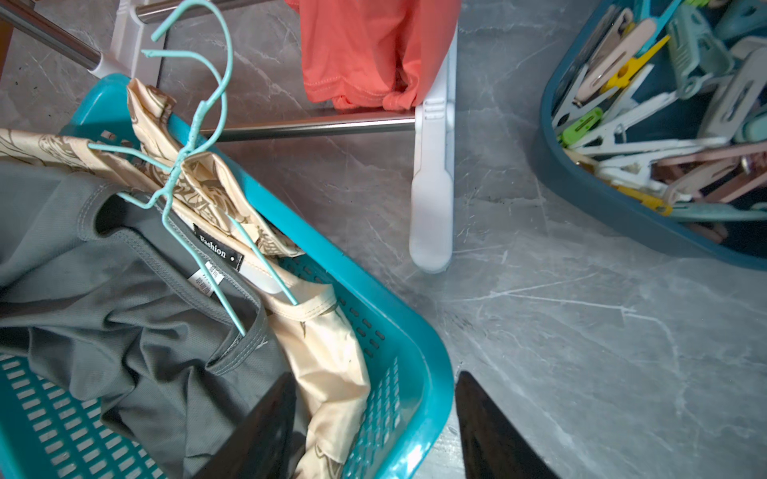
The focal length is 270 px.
Is the teal basket near (340, 266) still farther away than 17 cm along the line the tool tip is pointing?
(1) No
(2) Yes
1

how far sideways is the teal basket near (340, 266) from the tool tip
(1) left by 2.2 cm
(2) right by 2.2 cm
1

